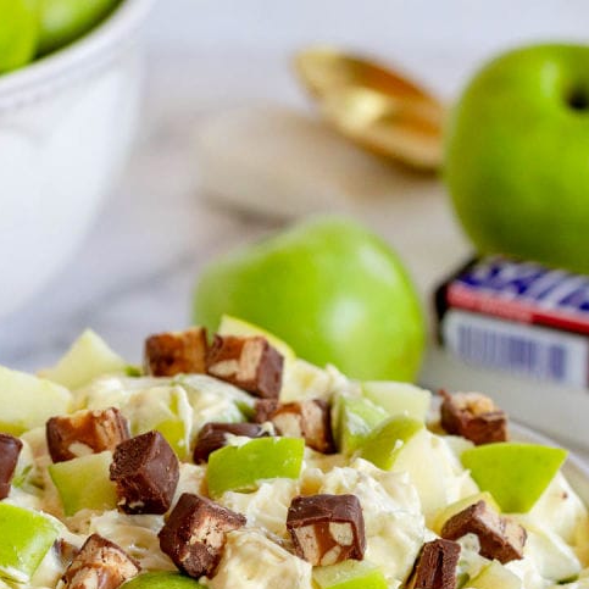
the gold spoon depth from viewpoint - 104.7 cm
